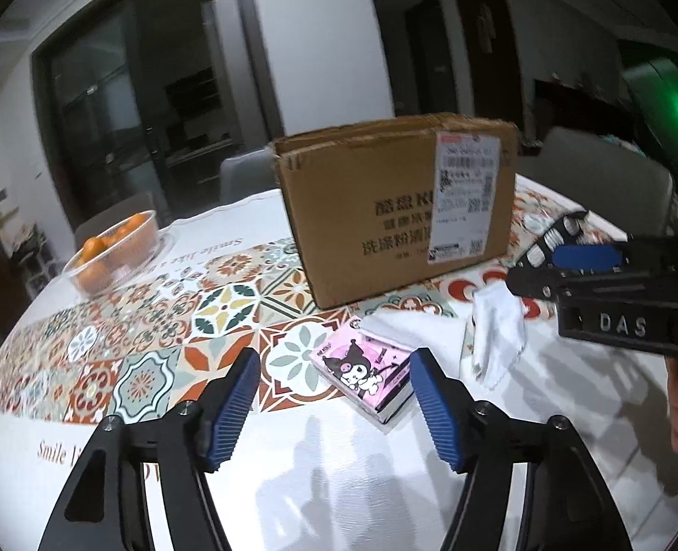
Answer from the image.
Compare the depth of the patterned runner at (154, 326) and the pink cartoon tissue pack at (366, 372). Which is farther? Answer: patterned runner
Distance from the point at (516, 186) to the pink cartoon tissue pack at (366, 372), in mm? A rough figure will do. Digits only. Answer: 505
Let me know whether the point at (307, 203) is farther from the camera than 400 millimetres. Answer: No
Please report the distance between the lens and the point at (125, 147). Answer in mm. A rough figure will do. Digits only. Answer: 1189
